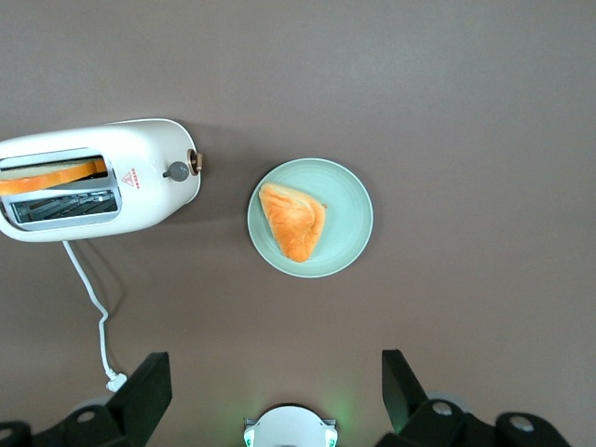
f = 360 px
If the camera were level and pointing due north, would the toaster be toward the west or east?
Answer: west
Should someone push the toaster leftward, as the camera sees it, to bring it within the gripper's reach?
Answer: no
